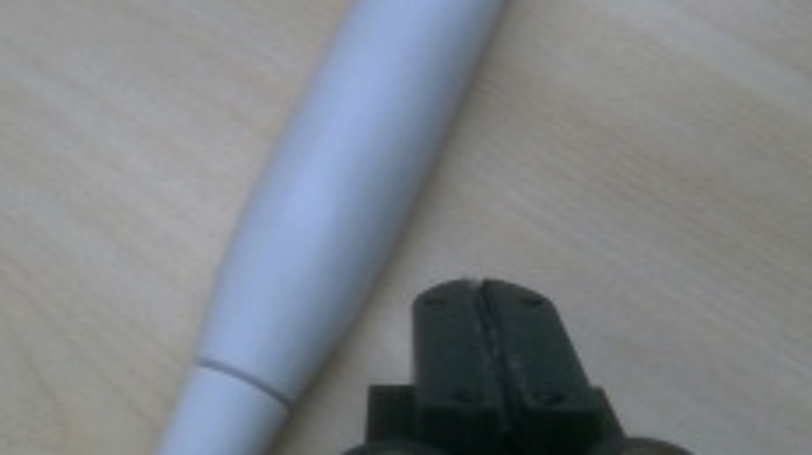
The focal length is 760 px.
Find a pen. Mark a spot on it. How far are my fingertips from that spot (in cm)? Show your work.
Where the fingertips would meet: pixel (464, 348), depth ≈ 11.2 cm
Pen: pixel (365, 169), depth ≈ 12.9 cm
Ahead = object depth − fingertip depth = 12.9 − 11.2 = 1.7 cm
Right of the fingertips ≈ -1.5 cm
Down from the fingertips ≈ -2.9 cm
Straight-line distance = √(ahead² + right² + down²) = √(1.7² + (-1.5)² + (-2.9)²) = 3.7 cm
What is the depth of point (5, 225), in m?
0.139
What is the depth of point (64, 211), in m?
0.140
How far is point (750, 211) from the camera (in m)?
0.147
